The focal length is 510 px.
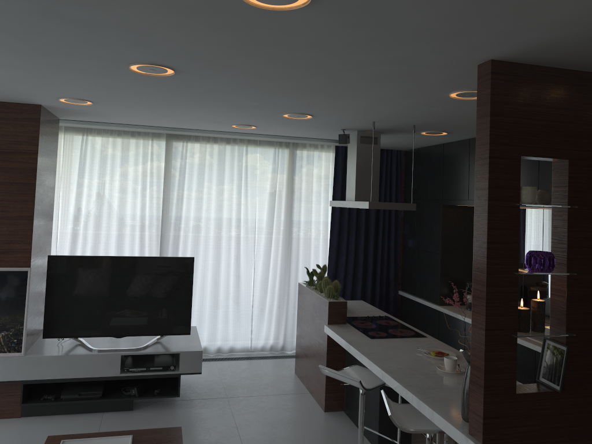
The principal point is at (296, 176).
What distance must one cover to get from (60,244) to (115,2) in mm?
4403

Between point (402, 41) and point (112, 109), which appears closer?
point (402, 41)

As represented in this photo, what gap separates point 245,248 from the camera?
611 centimetres

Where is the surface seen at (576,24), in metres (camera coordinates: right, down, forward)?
(1.07, -0.58, 1.94)

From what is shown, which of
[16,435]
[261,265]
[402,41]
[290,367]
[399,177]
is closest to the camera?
[402,41]

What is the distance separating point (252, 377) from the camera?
527 cm

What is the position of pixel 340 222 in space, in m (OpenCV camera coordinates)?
(0.56, 0.58, 6.41)

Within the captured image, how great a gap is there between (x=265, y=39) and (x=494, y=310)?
64.3 inches

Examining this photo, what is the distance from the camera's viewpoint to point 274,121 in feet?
15.1

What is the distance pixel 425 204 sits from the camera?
5.99 m

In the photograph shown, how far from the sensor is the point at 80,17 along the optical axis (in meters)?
2.09

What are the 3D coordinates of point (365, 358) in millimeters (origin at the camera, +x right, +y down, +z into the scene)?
(488, 1288, 3609)

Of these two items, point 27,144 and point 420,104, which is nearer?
point 420,104

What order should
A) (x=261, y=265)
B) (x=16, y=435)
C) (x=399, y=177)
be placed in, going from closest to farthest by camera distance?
(x=16, y=435) → (x=261, y=265) → (x=399, y=177)

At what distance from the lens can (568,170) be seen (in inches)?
99.1

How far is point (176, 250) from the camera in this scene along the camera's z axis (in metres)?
5.86

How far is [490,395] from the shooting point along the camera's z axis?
2.36 meters

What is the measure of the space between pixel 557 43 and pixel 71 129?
199 inches

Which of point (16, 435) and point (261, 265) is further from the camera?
point (261, 265)

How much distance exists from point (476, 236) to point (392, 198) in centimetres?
411

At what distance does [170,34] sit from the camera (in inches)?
89.0

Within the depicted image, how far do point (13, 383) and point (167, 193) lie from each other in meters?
2.45

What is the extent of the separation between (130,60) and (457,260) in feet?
14.0
